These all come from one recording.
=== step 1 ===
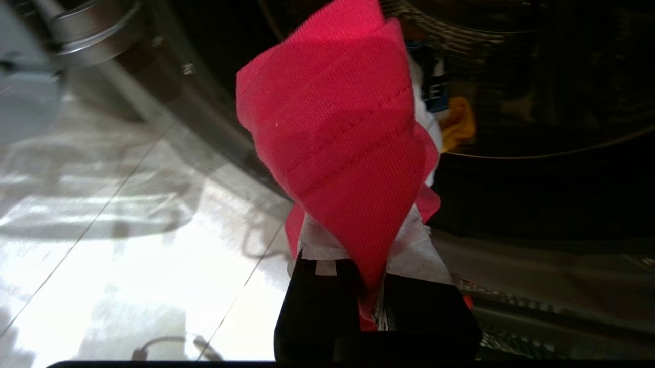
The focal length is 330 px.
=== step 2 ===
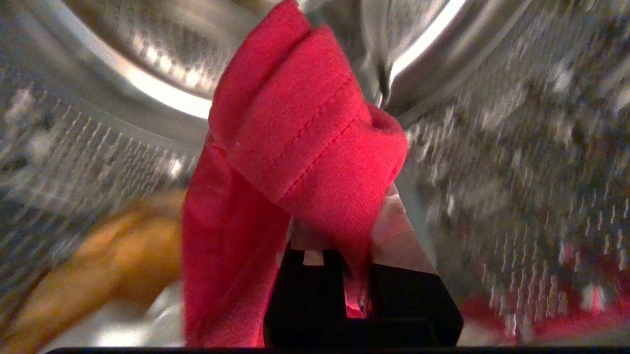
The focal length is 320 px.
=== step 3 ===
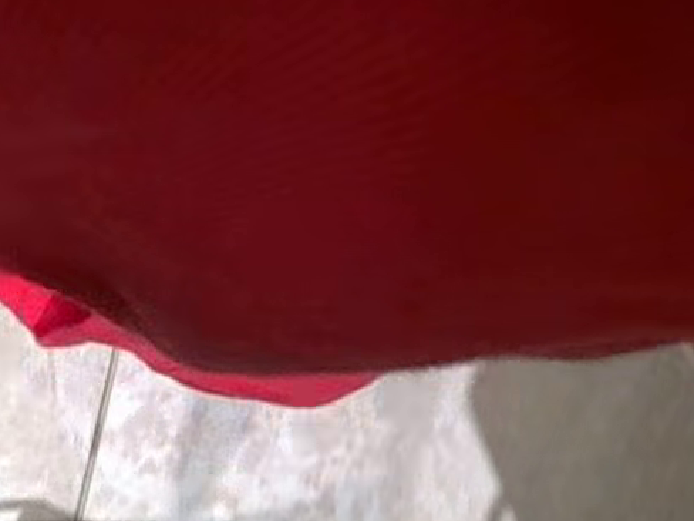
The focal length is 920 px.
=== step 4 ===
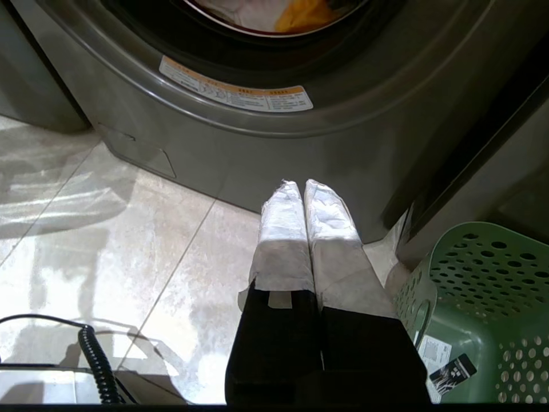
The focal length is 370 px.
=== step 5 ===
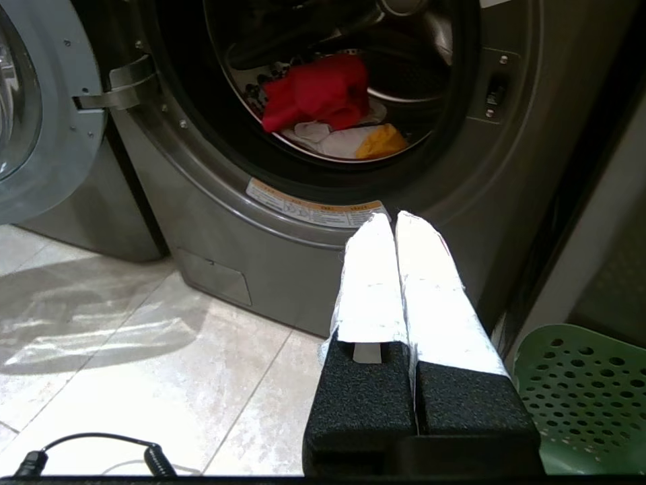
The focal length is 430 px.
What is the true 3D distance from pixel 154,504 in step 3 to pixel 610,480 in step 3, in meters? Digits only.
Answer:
0.234
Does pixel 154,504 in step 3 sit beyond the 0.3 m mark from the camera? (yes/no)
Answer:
Yes.
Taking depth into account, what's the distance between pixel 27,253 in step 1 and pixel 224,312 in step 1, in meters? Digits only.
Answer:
0.400
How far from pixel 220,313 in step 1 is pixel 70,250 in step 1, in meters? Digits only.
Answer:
0.326
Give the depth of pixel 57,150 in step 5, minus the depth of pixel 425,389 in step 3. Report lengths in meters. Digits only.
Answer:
0.197
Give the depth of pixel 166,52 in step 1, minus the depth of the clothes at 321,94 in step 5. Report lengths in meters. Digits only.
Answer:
-0.360
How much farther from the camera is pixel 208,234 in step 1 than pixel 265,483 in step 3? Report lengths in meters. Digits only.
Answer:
0.265
